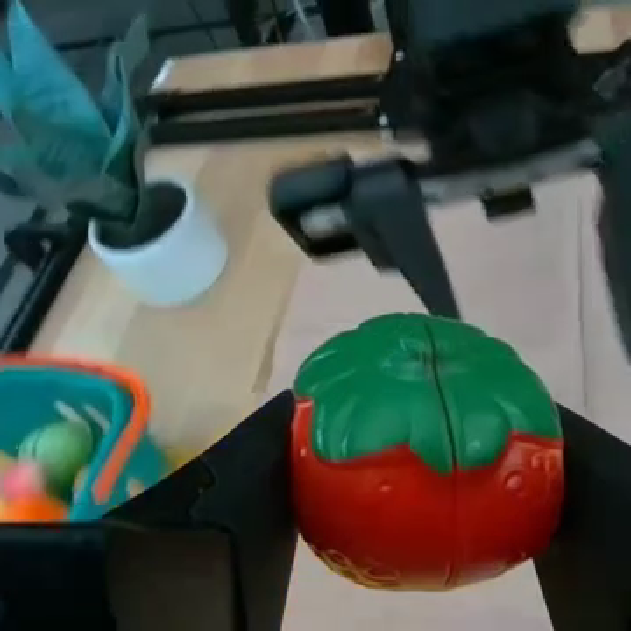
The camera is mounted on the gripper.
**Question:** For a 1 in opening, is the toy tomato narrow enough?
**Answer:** No

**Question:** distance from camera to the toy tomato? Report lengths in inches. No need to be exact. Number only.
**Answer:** 3

